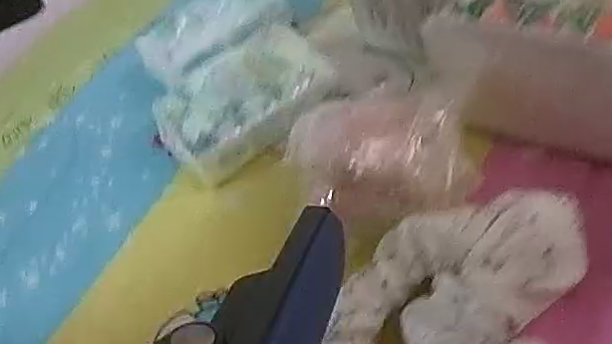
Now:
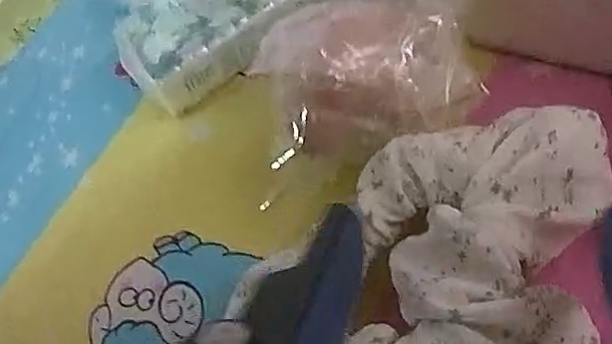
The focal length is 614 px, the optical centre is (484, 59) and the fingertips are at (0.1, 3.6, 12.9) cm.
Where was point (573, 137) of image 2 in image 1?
[553, 217]
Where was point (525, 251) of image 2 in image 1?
[511, 312]
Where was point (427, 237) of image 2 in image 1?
[431, 300]
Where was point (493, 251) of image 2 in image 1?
[485, 312]
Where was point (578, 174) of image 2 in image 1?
[556, 249]
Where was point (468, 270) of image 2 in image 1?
[464, 327]
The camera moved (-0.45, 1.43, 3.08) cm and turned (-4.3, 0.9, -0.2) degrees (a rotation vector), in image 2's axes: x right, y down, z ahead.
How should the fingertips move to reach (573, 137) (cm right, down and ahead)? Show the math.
Match in image 1: (553, 217)
Lens distortion: too large to triangulate
Depth by eye ≈ 14.1 cm
Right of the camera = (x - centre x) · depth / focal length = (573 - 484) · 14.1 / 614 = 2.0 cm
Down from the camera = (y - centre y) · depth / focal length = (137 - 59) · 14.1 / 614 = 1.8 cm
From the fingertips = (right, down, depth) - fingertips = (2.0, 1.8, 14.1) - (0.1, 3.6, 12.9) = (1.9, -1.8, 1.2) cm
Between the fingers? no
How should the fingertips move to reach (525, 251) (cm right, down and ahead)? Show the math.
Match in image 1: (511, 312)
Lens distortion: large, but it mostly cancels out here
Without the rotation = (511, 312) rotated by (4.3, -0.9, 0.2) degrees = (500, 260)
Parallax in x = 500 - 525 = -25 px
Pixels from centre = 500 - 484 = 16 px
Depth = (focal length · move right - pixels from centre · move ahead) / parallax = (614 · (-0.45) - 16 · 3.08) / (-25) = (-276.3 - 49.28) / (-25) = -325.58 / (-25) = 13.0 cm
Right of the camera = (x - centre x) · depth / focal length = (525 - 484) · 13.0 / 614 = 0.9 cm
Down from the camera = (y - centre y) · depth / focal length = (251 - 59) · 13.0 / 614 = 4.1 cm
From the fingertips = (right, down, depth) - fingertips = (0.9, 4.1, 13.0) - (0.1, 3.6, 12.9) = (0.8, 0.5, 0.1) cm
Between the fingers? yes
